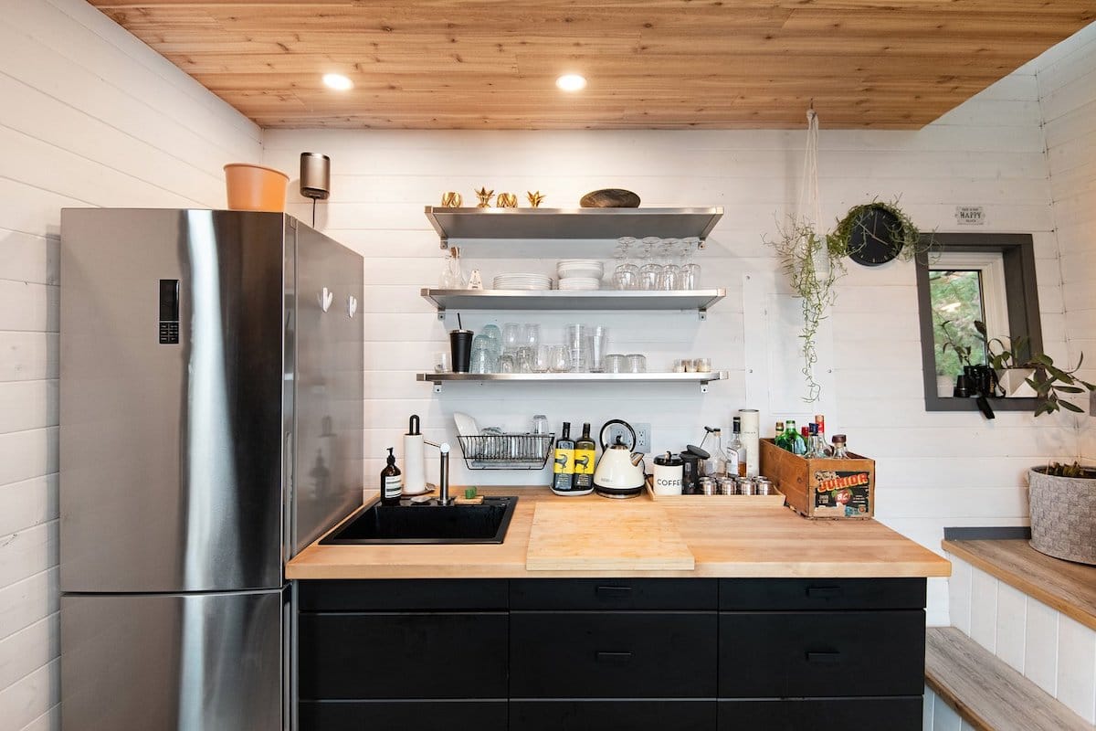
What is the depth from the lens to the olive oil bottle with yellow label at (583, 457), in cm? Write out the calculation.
Edge pixels: (586, 422), (583, 491)
True size across the line of sight ≈ 28.7 cm
Size in the image = √((586 − 583)² + (491 − 422)²) = 69 px
Focal length ≈ 520 px
Depth = focal length × true size / size in the image = 520 × 28.7 / 69 = 216.3 cm
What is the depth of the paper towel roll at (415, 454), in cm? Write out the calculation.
Edge pixels: (413, 414), (415, 495)
True size across the line of sight ≈ 33.7 cm
Size in the image = √((415 − 413)² + (495 − 414)²) = 81 px
Depth = focal length × true size / size in the image = 520 × 33.7 / 81 = 216.3 cm
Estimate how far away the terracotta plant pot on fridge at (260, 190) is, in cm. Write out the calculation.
Edge pixels: (225, 181), (289, 181)
True size across the line of sight ≈ 21.6 cm
Size in the image = 289 − 225 = 64 px
Depth = focal length × true size / size in the image = 520 × 21.6 / 64 = 175.5 cm
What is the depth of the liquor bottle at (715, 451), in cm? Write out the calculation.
Edge pixels: (710, 426), (718, 476)
True size across the line of sight ≈ 22.4 cm
Size in the image = √((718 − 710)² + (476 − 426)²) = 51 px
Depth = focal length × true size / size in the image = 520 × 22.4 / 51 = 228.4 cm
